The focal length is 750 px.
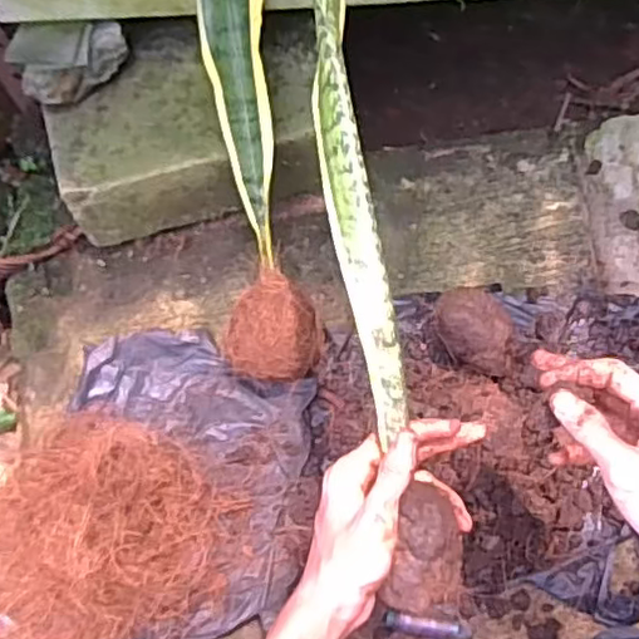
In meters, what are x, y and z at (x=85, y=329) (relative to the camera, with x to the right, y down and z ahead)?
(-0.209, 0.015, 0.752)

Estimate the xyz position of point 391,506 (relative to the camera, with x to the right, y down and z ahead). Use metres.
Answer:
(0.041, 0.103, 0.401)

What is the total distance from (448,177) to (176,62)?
0.282 m

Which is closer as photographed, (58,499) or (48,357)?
(58,499)

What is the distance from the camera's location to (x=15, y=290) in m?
0.787

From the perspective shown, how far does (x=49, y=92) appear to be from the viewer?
735mm

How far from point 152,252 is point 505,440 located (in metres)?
0.387

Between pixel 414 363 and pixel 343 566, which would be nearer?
pixel 343 566

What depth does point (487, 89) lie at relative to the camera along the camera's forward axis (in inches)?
38.58

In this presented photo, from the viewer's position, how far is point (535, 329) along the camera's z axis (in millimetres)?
673

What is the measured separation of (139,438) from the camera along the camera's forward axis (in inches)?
25.06

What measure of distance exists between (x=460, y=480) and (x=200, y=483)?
21.3 cm

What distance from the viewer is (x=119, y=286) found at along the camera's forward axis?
771 mm

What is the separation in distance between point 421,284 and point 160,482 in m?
0.296

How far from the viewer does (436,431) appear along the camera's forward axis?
1.442 ft

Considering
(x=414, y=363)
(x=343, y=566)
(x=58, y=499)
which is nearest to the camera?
(x=343, y=566)

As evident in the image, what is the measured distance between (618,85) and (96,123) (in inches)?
23.91

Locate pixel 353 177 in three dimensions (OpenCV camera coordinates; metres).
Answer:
(0.024, -0.082, 0.461)

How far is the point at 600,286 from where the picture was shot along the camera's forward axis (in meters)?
0.697

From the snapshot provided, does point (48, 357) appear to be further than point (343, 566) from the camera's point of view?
Yes

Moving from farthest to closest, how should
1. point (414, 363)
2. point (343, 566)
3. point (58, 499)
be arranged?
point (414, 363) > point (58, 499) > point (343, 566)

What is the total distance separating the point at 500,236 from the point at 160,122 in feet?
1.085

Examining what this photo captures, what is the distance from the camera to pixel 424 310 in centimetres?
70.6
